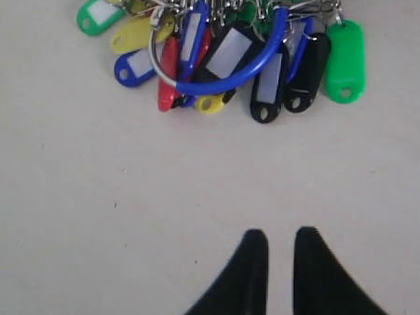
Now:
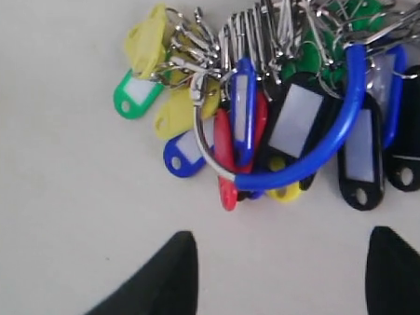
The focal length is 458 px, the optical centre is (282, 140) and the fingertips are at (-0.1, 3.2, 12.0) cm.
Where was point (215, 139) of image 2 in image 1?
[164, 58]
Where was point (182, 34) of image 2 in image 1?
out of view
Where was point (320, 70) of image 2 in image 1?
[254, 21]
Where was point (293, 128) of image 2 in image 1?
[226, 58]
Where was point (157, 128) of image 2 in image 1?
[114, 43]
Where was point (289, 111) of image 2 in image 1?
[226, 45]
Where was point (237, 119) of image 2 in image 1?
[186, 45]
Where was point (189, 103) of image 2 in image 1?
[147, 28]
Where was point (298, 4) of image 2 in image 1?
out of view
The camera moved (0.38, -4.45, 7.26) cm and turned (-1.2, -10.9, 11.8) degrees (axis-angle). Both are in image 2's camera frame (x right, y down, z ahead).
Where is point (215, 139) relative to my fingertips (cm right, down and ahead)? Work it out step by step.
Same point in image 1: (164, 58)
Lens distortion: small
With the camera's turn undone = (164, 58) rotated by (1.2, 10.9, -11.8) degrees = (238, 67)
Shift in y = 67 − 139 = -72 px
Pixels from centre = 67 − 140 = -73 px
Depth = (focal length × move down − pixels from centre × move ahead) / shift = (458 × (-4.45) − (-73) × 7.26) / (-72) = (-2038.1 − (-529.98)) / (-72) = -1508.12 / (-72) = 20.9 cm
Right of the camera = (x − centre x) × depth / focal length = (215 − 282) × 20.9 / 458 = -3.1 cm
Down from the camera = (y − centre y) × depth / focal length = (139 − 140) × 20.9 / 458 = 0.0 cm
From the fingertips = (right, down, depth) − fingertips = (-3.1, 0.0, 20.9) − (-0.1, 3.2, 12.0) = (-3.0, -3.2, 8.9) cm
If I closed now, would that point be between the fingertips? no
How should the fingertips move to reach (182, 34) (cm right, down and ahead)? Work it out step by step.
Same point in image 1: out of view, so can't triangulate
Depth ≈ 23.5 cm
Right of the camera = (x − centre x) × depth / focal length = (182 − 282) × 23.5 / 458 = -5.1 cm
Down from the camera = (y − centre y) × depth / focal length = (34 − 140) × 23.5 / 458 = -5.4 cm
From the fingertips = (right, down, depth) − fingertips = (-5.1, -5.4, 23.5) − (-0.1, 3.2, 12.0) = (-5.0, -8.6, 11.5) cm
If I closed now, would that point be between the fingertips? no
